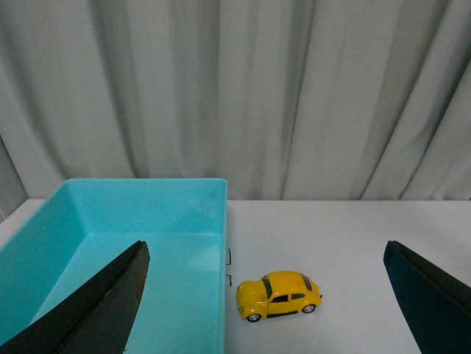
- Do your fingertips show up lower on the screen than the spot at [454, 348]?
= no
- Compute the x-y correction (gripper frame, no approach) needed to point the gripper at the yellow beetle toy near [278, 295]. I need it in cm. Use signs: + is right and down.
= +4.2, +21.8
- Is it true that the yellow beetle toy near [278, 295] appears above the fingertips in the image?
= no
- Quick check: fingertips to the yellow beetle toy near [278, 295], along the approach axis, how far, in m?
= 0.153
